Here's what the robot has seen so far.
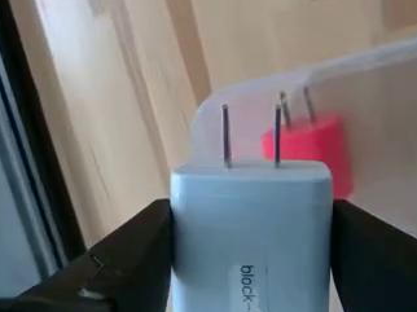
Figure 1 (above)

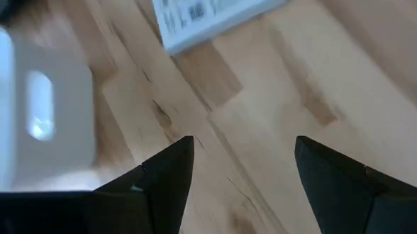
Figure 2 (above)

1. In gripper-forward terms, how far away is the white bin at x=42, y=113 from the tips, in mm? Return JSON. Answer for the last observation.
{"estimate_mm": 92}
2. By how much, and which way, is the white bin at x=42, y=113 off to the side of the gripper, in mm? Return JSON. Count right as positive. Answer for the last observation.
{"right_mm": -177}
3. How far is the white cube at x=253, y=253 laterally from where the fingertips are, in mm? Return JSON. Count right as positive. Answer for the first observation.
{"right_mm": -3}
